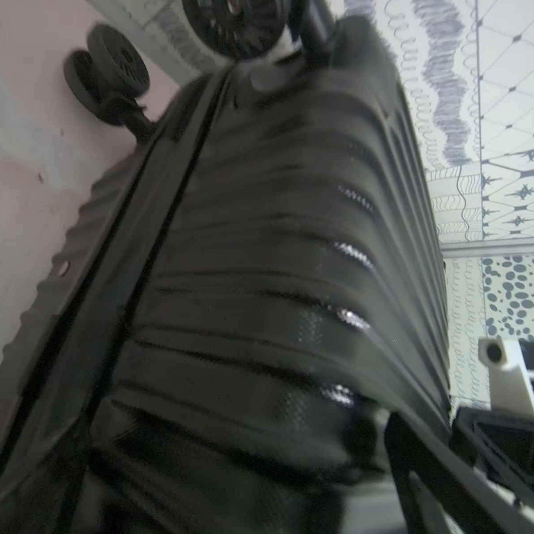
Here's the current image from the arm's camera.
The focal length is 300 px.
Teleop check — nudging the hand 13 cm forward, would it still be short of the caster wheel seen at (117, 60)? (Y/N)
Y.
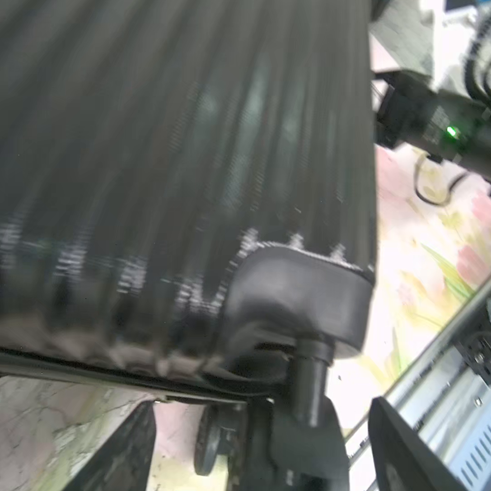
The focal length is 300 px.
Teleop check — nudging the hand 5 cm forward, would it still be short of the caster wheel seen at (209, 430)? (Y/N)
Y.
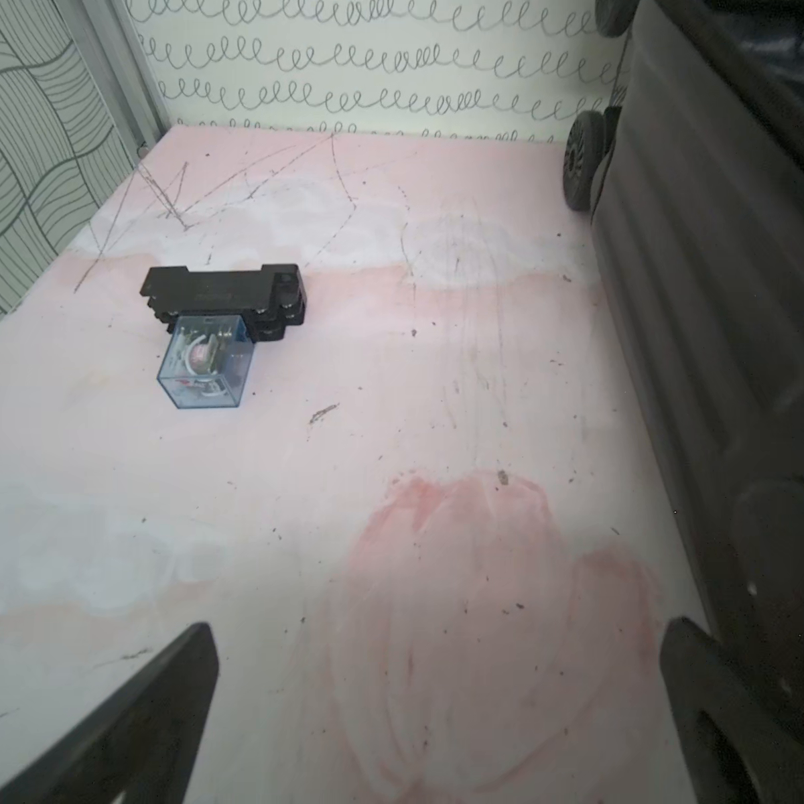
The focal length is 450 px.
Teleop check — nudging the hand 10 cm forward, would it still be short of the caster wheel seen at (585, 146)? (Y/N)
Y.
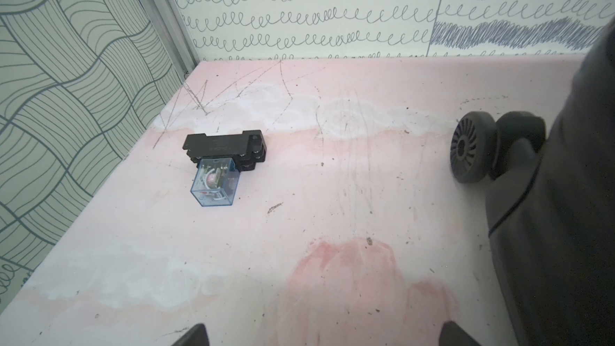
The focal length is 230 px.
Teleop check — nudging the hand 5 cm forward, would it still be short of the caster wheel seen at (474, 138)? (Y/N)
Y.
